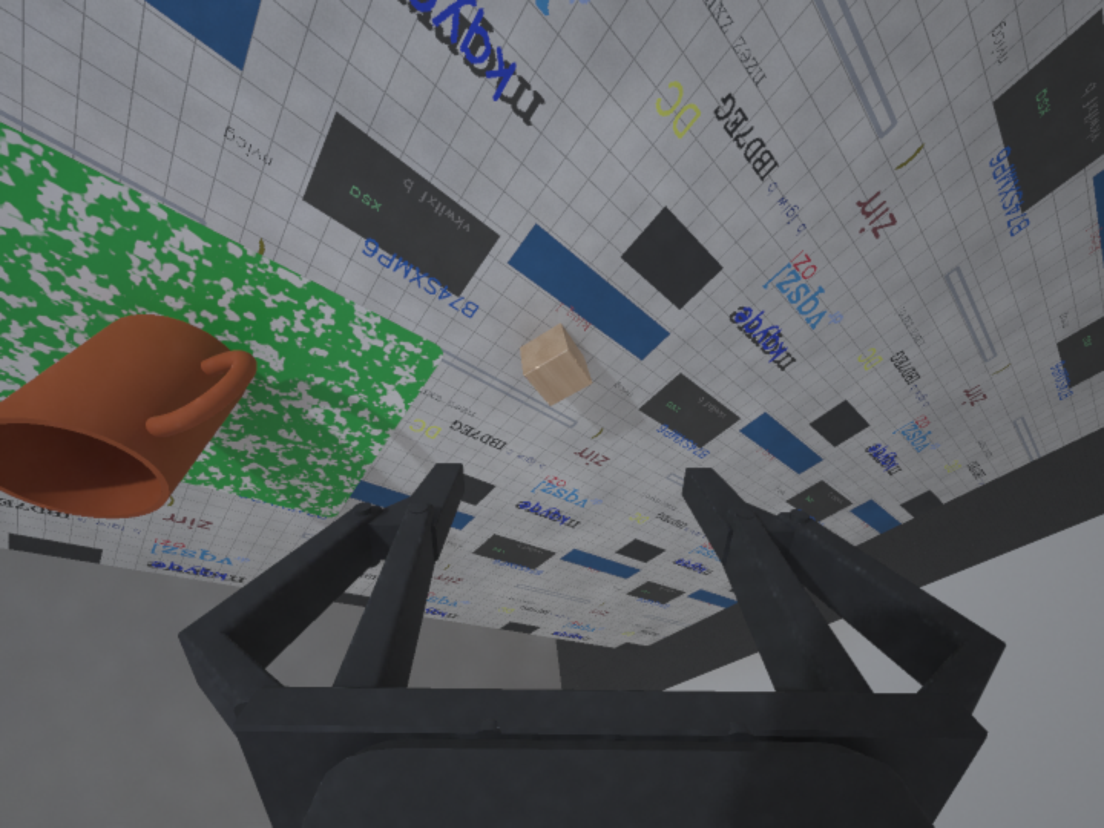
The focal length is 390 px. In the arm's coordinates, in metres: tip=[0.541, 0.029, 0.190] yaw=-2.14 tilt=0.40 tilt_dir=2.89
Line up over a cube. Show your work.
Cube: at (554, 365)
Where the gripper would land: (537, 304)
Offset right in the image ≈ 0.008 m
Offset up in the image ≈ -0.023 m
Image right, in the arm's axes = (cos(yaw), sin(yaw)) = (cos(-2.14), sin(-2.14)) = (-0.539, -0.842)
Image up, in the arm's axes = (-sin(yaw), cos(yaw)) = (0.842, -0.539)
Move = offset right × image right + offset up × image up = 0.008 × (-0.539, -0.842) + (-0.023) × (0.842, -0.539) = (-0.024, 0.006) m
Target = tip + move = (0.541, 0.029) + (-0.024, 0.006) = (0.517, 0.035) m
Distance to move = √((-0.024)² + 0.006²) = 0.025 m
Already lined up (within 0.02 m)? 0.025 ≥ 0.02, so no
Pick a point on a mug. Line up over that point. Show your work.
Mug: at (121, 413)
Where the gripper would land: (537, 304)
Offset right in the image ≈ -0.188 m
Offset up in the image ≈ -0.010 m
Image right, in the arm's axes = (cos(yaw), sin(yaw)) = (cos(-2.14), sin(-2.14)) = (-0.539, -0.842)
Image up, in the arm's axes = (-sin(yaw), cos(yaw)) = (0.842, -0.539)
Move = offset right × image right + offset up × image up = -0.188 × (-0.539, -0.842) + (-0.010) × (0.842, -0.539) = (0.093, 0.164) m
Target = tip + move = (0.541, 0.029) + (0.093, 0.164) = (0.634, 0.193) m
Distance to move = √(0.093² + 0.164²) = 0.189 m
Already lined up (within 0.02 m)? 0.189 ≥ 0.02, so no
